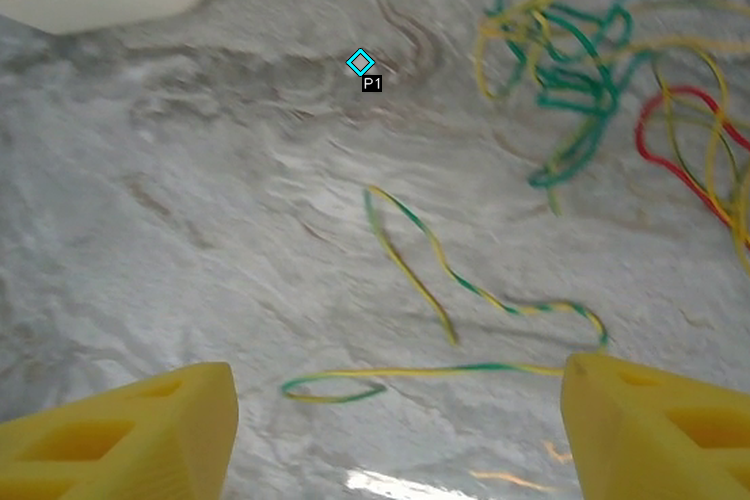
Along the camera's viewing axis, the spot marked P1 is 14 inches out.
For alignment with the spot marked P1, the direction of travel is left.
